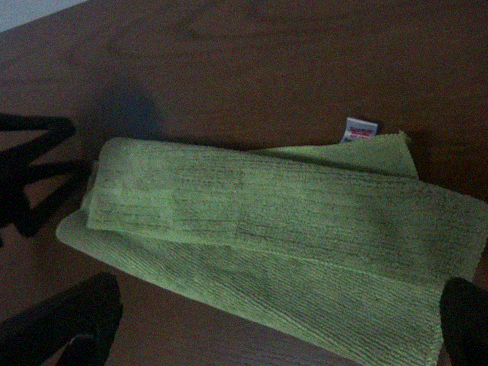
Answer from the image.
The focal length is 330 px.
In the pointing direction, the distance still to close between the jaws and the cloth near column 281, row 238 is 104 mm.
